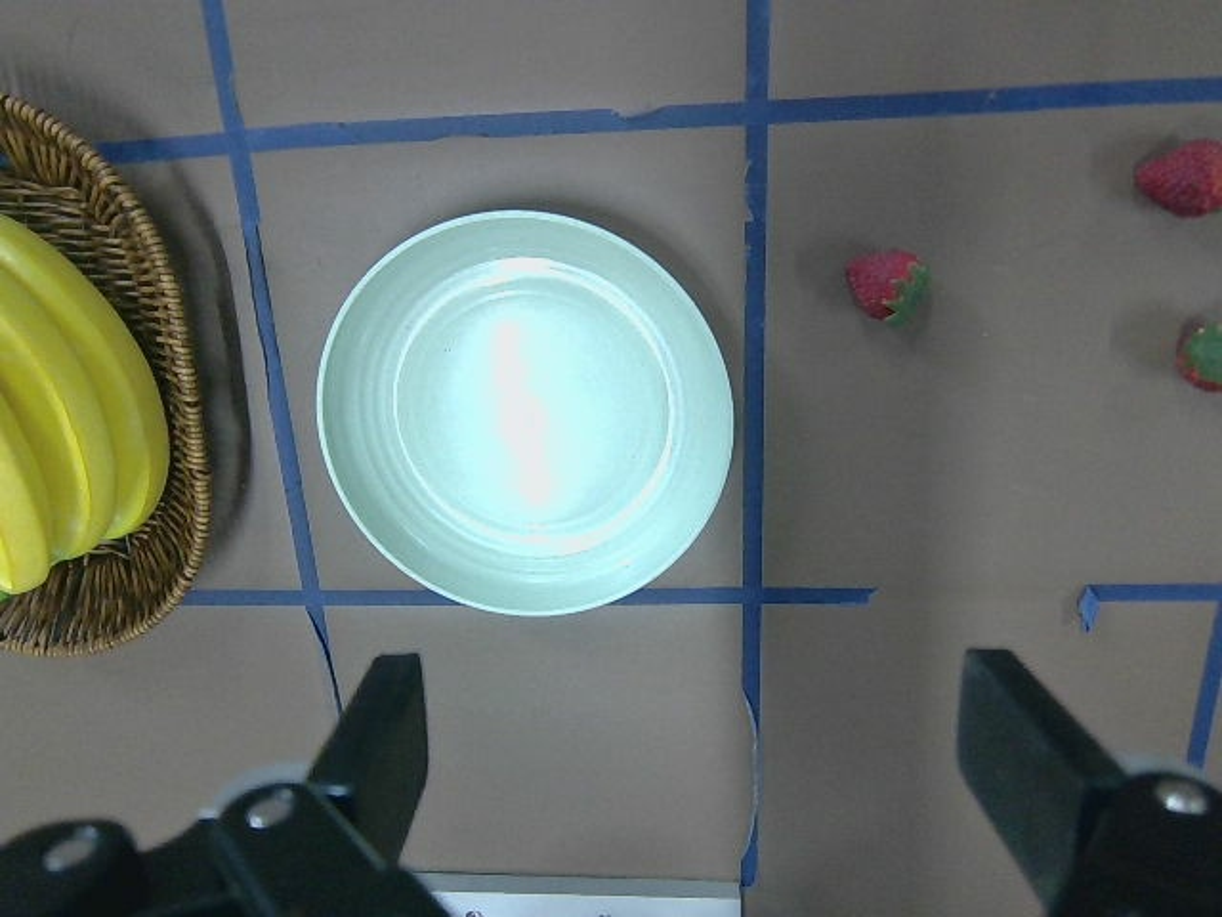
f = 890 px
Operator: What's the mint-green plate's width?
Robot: 19.5 cm
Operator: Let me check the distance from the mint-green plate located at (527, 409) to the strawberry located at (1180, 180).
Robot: 29.8 cm
